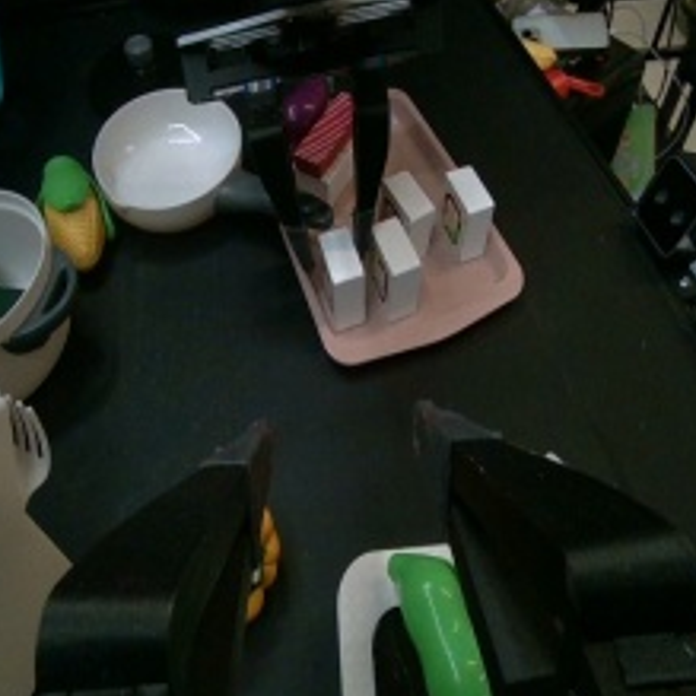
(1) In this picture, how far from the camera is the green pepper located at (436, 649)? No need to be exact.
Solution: about 18 centimeters
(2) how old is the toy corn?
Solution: Can't tell from the photo.
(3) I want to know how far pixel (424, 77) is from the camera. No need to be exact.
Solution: about 46 centimeters
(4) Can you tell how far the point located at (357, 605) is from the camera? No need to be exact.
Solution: about 21 centimeters
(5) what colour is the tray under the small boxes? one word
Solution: Pink
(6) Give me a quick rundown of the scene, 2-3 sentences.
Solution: A black work surface holds a tray with several small box-shaped items, a pan with a dark handle, toy corn and a pot at the left edge. A second gripper reaches in over the tray from the top. The dark jaws of the camera's own gripper are open in the foreground, near a green toy item.
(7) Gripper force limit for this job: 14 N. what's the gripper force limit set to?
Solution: The gripper force limit is 14 N.
